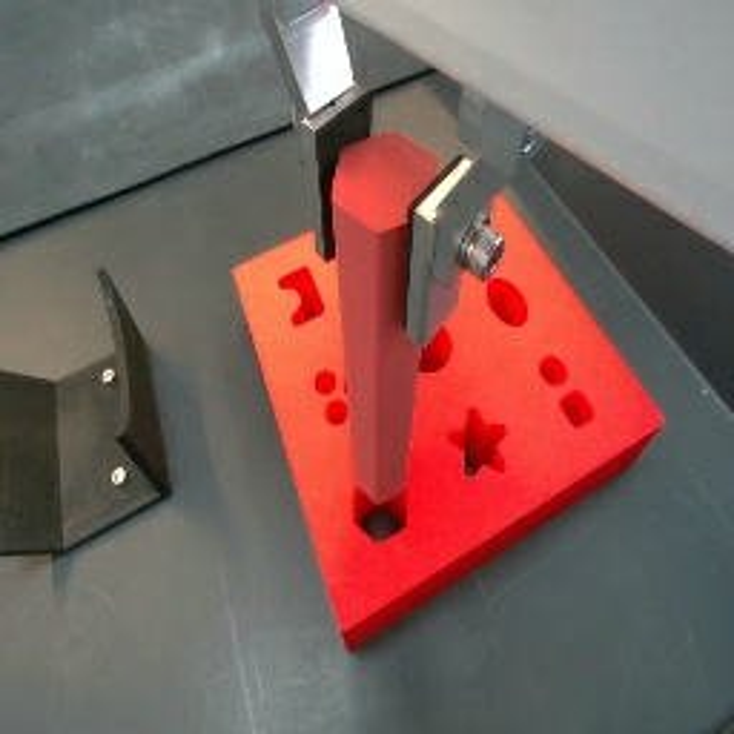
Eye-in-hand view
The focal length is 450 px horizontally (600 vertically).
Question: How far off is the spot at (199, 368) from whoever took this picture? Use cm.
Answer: The camera's distance to the spot at (199, 368) comes out to 38.1 cm.

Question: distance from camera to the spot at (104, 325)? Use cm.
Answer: The camera is separated from the spot at (104, 325) by 40.7 cm.

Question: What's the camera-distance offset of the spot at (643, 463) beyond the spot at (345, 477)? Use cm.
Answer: Behind the spot at (345, 477), at a greater camera distance, sits the spot at (643, 463), by 4.6 cm.

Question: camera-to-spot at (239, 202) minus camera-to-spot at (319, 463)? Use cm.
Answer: Relative to the spot at (319, 463), the spot at (239, 202) is further back by 18.5 cm.

